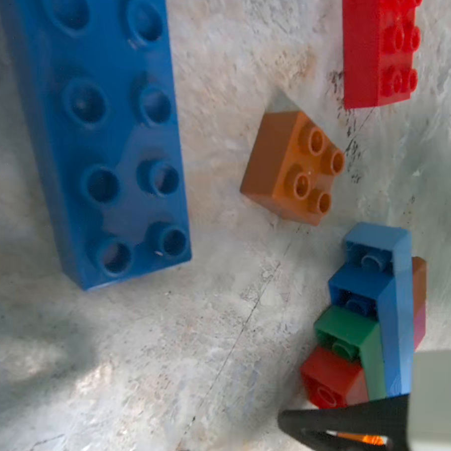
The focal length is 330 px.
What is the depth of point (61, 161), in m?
0.074
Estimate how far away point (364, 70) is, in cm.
15.5
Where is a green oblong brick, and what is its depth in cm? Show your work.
Pixel: (342, 327)
Edges: (327, 310), (384, 371)
Apparent size = √((384 - 327)² + (371 - 310)²) = 83 px
Actual size ≈ 4.9 cm
Depth = focal length · actual size / apparent size = 330 · 4.9 / 83 = 19.5 cm
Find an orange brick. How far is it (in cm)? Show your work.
Pixel: (296, 162)
Edges: (252, 151), (334, 179)
Apparent size = √((334 - 252)² + (179 - 151)²) = 87 px
Actual size ≈ 3.6 cm
Depth = focal length · actual size / apparent size = 330 · 3.6 / 87 = 13.7 cm
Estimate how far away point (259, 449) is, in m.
0.189
